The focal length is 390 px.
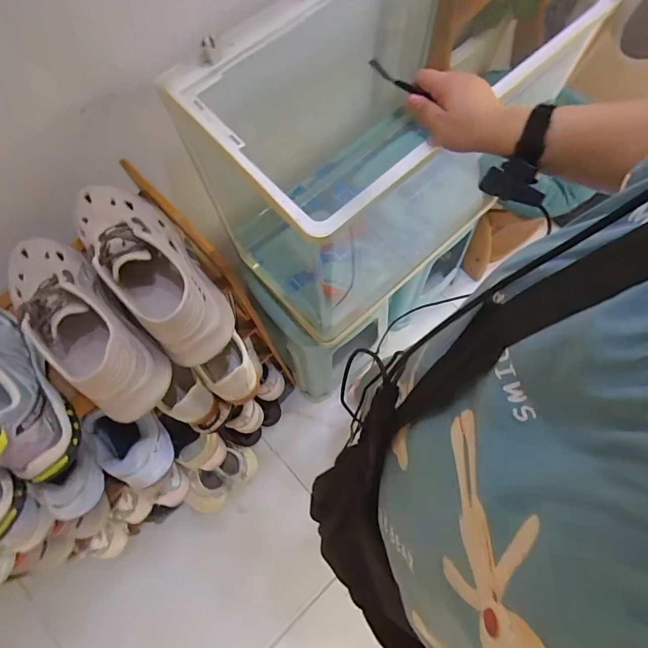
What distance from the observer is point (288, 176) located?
3.843 feet

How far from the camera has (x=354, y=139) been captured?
1064 mm

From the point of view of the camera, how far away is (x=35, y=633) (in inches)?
49.77

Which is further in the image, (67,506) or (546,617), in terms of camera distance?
(67,506)

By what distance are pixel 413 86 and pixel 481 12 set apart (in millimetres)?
794

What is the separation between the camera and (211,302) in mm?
501

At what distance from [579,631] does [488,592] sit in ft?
0.158

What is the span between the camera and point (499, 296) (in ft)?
0.915

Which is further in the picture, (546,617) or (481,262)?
(481,262)

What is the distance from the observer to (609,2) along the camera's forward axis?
55.1cm

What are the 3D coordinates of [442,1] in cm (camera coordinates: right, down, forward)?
(27.0, -73.7, 89.6)

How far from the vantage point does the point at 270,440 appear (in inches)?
50.36

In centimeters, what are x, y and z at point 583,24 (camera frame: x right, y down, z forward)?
(36.2, -41.9, 54.8)

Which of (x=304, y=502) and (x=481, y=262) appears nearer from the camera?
(x=304, y=502)

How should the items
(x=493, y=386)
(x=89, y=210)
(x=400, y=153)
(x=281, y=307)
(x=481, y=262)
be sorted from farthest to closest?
(x=481, y=262) → (x=400, y=153) → (x=281, y=307) → (x=89, y=210) → (x=493, y=386)

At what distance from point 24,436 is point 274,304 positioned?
57.1cm

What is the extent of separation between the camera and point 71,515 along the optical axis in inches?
23.47

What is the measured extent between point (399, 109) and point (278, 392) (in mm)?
805

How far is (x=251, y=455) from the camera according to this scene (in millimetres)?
1205

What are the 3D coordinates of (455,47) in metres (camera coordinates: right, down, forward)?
(0.356, -0.751, 1.063)

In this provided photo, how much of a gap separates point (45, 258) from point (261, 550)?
1051mm

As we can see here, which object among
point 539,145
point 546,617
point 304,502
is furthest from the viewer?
point 304,502

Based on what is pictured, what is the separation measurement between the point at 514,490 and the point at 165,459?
56.0 centimetres
